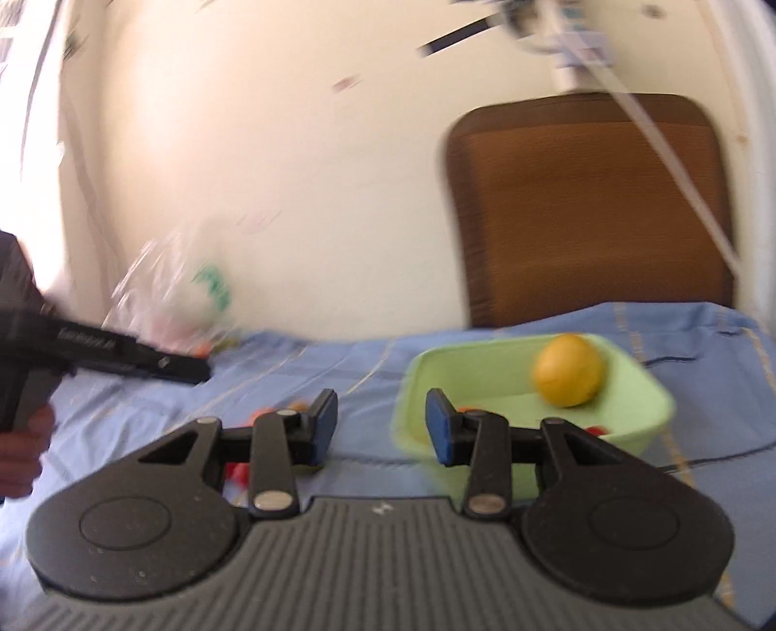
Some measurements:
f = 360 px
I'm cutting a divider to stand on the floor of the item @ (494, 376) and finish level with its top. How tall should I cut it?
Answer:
5.2 cm
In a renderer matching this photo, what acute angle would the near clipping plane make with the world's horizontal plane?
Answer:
76°
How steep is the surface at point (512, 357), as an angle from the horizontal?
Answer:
70°
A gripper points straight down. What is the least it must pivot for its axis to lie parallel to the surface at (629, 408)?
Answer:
14°
